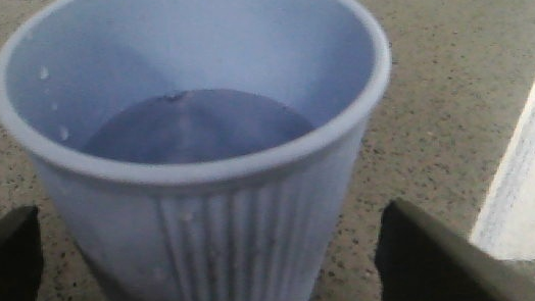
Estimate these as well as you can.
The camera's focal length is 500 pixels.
Question: Estimate how far the light-blue ribbed cup sits to the left or right of the gripper tips. Report lengths in millimeters. Roughly is fine.
Answer: 3 mm left.

